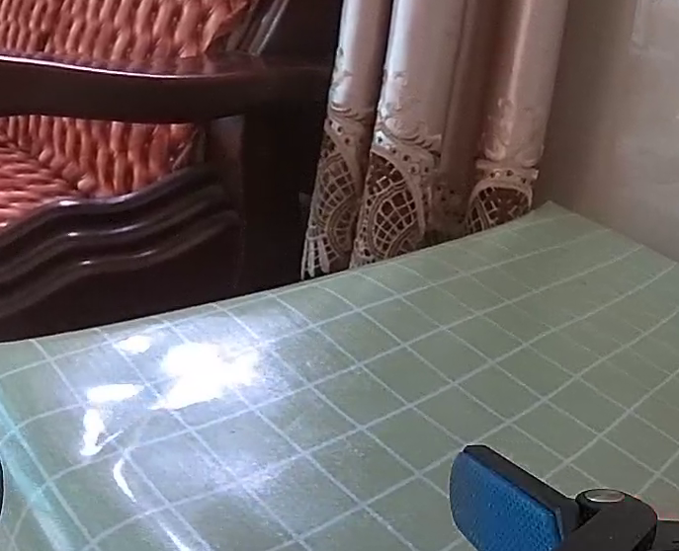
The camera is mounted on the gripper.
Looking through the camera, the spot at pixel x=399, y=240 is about 67.0 centimetres away.
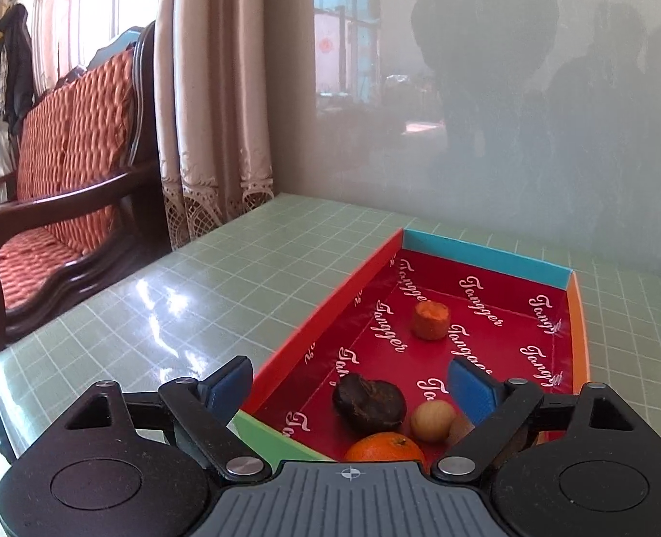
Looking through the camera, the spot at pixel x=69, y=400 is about 20.7 centimetres away.
